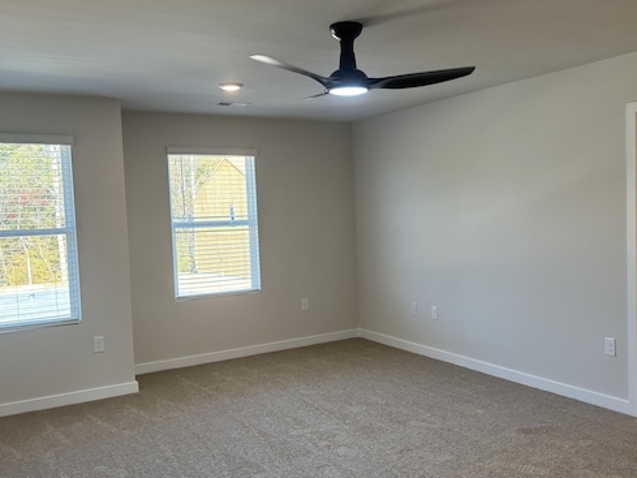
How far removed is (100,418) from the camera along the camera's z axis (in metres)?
4.45

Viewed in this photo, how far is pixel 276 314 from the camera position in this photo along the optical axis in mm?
6387

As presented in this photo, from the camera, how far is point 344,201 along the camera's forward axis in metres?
6.77

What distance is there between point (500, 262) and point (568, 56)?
5.69ft

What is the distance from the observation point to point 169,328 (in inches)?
230

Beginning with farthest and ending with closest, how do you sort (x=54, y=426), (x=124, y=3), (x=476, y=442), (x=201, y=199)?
1. (x=201, y=199)
2. (x=54, y=426)
3. (x=476, y=442)
4. (x=124, y=3)

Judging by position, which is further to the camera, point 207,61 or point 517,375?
point 517,375

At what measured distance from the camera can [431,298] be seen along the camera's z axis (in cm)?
578

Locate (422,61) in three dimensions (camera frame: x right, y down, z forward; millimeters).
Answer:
(667, -1130, 3923)

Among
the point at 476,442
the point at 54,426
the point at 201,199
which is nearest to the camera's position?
the point at 476,442

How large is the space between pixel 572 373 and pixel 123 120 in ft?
14.2

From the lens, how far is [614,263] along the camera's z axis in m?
4.06

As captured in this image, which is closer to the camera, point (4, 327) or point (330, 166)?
point (4, 327)

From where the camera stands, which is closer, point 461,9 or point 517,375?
point 461,9

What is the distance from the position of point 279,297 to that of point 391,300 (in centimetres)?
117

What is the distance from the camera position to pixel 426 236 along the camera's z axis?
578 cm

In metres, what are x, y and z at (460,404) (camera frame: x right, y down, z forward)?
(1.03, 1.20, 4.37)

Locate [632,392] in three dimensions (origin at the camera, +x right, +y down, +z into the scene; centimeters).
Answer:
(209, 102, 396)

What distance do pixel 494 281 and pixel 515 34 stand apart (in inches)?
89.7

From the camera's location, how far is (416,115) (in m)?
5.79

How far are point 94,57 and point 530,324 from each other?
11.8ft

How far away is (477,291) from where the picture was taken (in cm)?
524

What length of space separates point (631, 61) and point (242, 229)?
379 centimetres
